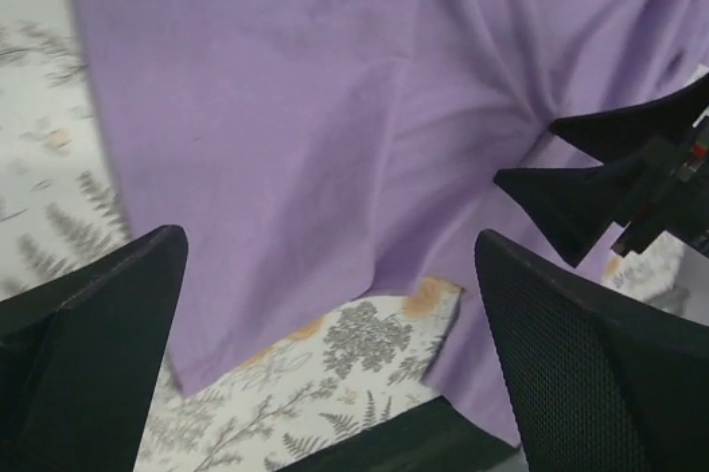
1. After a 40cm push forward along its pointing axis, is the end effector still shy of the lavender cloth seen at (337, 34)? Yes or no?
no
